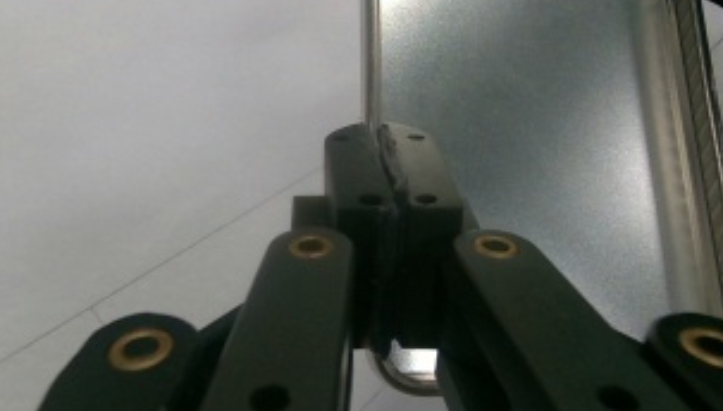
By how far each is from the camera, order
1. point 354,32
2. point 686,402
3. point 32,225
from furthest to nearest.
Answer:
1. point 354,32
2. point 32,225
3. point 686,402

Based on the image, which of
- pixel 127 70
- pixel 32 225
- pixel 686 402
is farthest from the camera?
pixel 127 70

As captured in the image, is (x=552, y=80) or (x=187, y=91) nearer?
(x=552, y=80)

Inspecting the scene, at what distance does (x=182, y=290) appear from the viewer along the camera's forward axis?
0.642 feet

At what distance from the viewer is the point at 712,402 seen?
0.187 ft

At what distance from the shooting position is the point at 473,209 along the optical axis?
0.15 metres

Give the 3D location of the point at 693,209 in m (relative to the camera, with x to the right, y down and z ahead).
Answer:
(0.100, 0.001, 0.160)

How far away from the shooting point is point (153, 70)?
26.7 centimetres

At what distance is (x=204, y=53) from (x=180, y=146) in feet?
0.24

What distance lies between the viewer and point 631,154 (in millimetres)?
168

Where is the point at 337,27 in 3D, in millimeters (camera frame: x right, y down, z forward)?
(-16, -113, 330)

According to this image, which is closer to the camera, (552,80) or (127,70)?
(552,80)

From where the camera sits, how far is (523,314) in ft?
0.22

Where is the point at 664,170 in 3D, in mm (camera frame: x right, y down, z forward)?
(95, -11, 166)

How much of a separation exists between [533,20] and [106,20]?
0.751 ft

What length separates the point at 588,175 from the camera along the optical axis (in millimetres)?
163

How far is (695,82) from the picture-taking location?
6.76 inches

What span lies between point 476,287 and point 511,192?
0.09 m

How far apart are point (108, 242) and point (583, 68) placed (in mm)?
186

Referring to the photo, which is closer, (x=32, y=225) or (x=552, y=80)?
(x=552, y=80)

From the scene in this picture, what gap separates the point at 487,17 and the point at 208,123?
5.57 inches

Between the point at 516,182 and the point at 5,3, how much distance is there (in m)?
0.28

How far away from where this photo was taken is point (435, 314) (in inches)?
3.54
